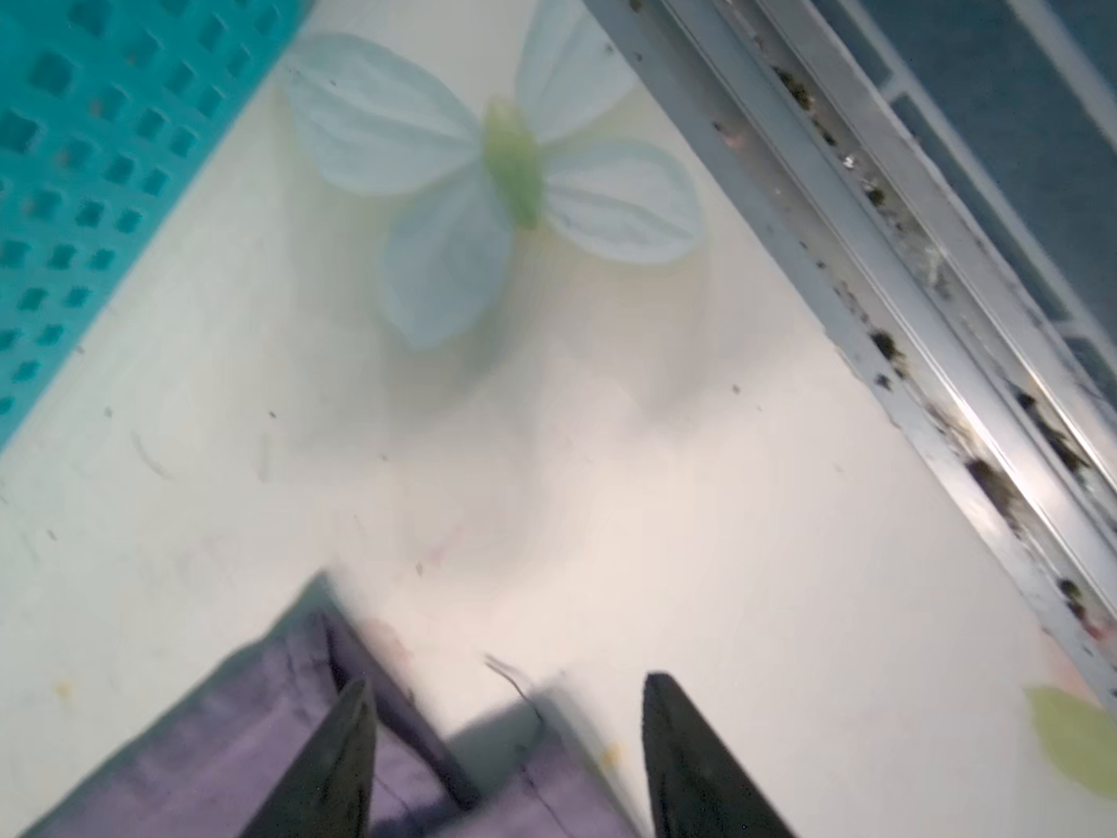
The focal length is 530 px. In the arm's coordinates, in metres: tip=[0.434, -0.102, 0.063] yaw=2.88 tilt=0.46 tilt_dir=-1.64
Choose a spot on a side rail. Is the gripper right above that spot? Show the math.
Side rail: pixel (881, 274)
Spot straight below the gripper: (514, 584)
Gap right in the image: about 0.111 m
Gap up in the image: about 0.084 m
Image right, in the arm's axes = (cos(yaw), sin(yaw)) = (cos(2.88), sin(2.88)) = (-0.966, 0.259)
Image up, in the arm's axes = (-sin(yaw), cos(yaw)) = (-0.259, -0.966)
Move = gap right * image right + gap up * image up = 0.111 * (-0.966, 0.259) + 0.084 * (-0.259, -0.966) = (-0.129, -0.052) m
New position = tip + move = (0.434, -0.102) + (-0.129, -0.052) = (0.305, -0.154) m
Length of the move = sqrt((-0.129)^2 + (-0.052)^2) = 0.139 m
Lined up (within 0.02 m)? 0.139 >= 0.02, so no
